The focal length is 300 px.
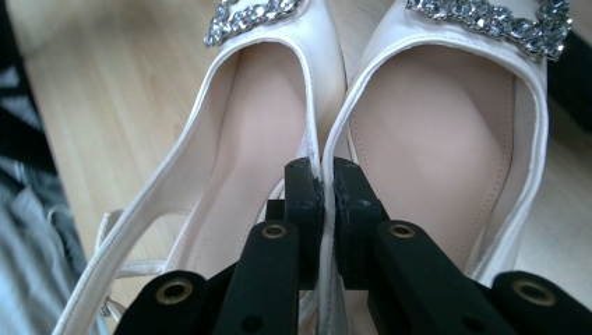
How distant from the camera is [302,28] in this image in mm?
138

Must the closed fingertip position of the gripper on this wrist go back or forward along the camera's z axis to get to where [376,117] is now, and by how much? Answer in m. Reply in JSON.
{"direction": "forward", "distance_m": 0.035}

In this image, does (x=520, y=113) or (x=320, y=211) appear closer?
(x=320, y=211)

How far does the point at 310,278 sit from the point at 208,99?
11.2 centimetres

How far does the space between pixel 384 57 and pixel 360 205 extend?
6.8 cm

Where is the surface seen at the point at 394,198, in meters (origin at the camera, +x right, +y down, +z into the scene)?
(0.047, 0.014, 0.142)

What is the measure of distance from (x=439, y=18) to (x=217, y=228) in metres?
0.14

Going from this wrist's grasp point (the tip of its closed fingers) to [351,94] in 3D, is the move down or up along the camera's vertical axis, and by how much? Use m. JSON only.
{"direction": "up", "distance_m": 0.037}

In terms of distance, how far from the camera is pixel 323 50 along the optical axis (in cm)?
14.0

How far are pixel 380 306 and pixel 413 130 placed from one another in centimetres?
9.4

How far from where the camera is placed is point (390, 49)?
117mm

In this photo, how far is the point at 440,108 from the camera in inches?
5.36

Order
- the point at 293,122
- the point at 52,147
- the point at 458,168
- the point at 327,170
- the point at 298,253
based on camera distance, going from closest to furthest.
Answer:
the point at 298,253 → the point at 327,170 → the point at 458,168 → the point at 293,122 → the point at 52,147

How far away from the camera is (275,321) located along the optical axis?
0.05m

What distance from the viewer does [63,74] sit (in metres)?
0.31

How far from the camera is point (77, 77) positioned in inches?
11.96

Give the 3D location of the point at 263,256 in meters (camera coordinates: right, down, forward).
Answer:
(-0.007, 0.019, 0.065)

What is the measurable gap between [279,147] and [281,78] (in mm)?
36

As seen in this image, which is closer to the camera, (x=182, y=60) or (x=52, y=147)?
(x=182, y=60)

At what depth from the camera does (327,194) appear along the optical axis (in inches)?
3.77

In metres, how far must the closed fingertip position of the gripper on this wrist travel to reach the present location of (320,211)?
0.03

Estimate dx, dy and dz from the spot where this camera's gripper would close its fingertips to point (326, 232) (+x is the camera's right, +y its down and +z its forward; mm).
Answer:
(0, 11, -24)

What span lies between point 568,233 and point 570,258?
0.046 ft

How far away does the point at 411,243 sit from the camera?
68 millimetres

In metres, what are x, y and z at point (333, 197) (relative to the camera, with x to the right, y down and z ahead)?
(0.012, 0.009, 0.095)

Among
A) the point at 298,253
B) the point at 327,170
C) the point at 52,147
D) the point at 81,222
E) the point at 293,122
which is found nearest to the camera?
the point at 298,253

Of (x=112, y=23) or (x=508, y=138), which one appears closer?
(x=508, y=138)
